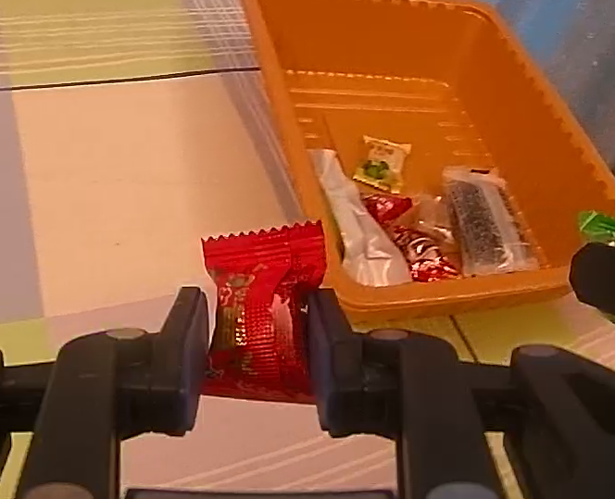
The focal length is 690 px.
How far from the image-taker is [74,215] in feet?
1.213

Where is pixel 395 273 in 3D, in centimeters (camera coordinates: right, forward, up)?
(4.7, 37.4, -1.4)

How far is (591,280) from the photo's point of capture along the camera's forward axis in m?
0.196

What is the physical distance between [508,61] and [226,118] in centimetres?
21.5

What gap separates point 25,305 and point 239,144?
6.99 inches

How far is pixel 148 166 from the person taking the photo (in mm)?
407

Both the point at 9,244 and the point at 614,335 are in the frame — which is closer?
the point at 9,244

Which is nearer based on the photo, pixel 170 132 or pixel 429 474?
pixel 429 474

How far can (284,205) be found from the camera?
416 millimetres

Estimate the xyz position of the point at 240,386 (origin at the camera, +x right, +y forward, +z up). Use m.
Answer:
(-0.013, 0.138, -0.028)

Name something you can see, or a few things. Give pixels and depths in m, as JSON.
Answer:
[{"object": "red candy", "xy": [258, 326], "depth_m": 0.144}]

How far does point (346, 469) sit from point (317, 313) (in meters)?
0.207

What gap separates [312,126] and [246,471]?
9.79 inches

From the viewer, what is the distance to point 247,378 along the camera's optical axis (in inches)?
5.44

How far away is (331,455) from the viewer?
0.323m

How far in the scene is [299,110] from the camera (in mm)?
474

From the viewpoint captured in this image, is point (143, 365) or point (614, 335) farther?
point (614, 335)

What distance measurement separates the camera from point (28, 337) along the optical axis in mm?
316
